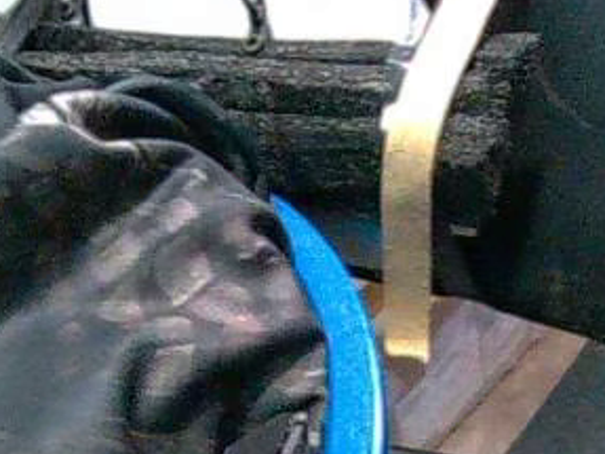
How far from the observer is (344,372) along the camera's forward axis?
0.697 feet

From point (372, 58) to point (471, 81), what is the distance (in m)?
0.037

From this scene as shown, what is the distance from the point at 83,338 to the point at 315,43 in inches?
6.29

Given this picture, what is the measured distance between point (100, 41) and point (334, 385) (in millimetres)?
188

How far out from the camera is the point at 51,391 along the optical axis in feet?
0.574

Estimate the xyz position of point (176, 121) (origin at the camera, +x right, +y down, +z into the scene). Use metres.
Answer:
(-0.034, -0.028, 0.242)

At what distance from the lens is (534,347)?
1166 millimetres

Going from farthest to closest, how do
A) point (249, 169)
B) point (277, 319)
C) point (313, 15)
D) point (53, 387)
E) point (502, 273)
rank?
point (502, 273) > point (313, 15) > point (249, 169) > point (277, 319) > point (53, 387)

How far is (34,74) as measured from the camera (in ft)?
1.084

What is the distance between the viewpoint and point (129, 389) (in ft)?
0.588

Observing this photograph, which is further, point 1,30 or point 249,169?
point 1,30

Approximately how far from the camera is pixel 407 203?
0.918ft

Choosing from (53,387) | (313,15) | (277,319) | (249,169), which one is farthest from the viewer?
(313,15)

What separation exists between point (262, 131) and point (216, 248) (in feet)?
0.288

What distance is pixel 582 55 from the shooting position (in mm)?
321

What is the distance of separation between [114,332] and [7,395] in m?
0.027

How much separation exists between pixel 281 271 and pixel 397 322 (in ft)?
0.339

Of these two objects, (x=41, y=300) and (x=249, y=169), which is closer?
(x=41, y=300)

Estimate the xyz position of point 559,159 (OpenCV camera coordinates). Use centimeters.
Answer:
(10.0, -2.6, 33.4)

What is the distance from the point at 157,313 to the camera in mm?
200

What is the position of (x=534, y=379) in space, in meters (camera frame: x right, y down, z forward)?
(0.309, 0.203, 1.116)

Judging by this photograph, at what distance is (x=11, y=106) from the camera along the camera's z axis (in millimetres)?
232
